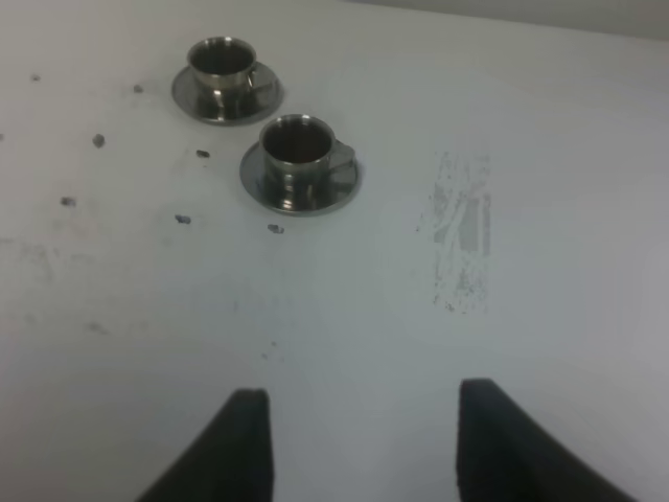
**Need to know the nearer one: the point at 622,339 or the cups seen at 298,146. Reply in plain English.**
The nearer to the camera, of the point at 622,339 and the cups seen at 298,146, is the point at 622,339.

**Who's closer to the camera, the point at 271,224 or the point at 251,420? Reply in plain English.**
When the point at 271,224 and the point at 251,420 are compared by distance to the camera, the closer is the point at 251,420.

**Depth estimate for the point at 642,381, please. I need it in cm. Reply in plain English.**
From where the picture was taken, the point at 642,381 is about 41.0 cm away.

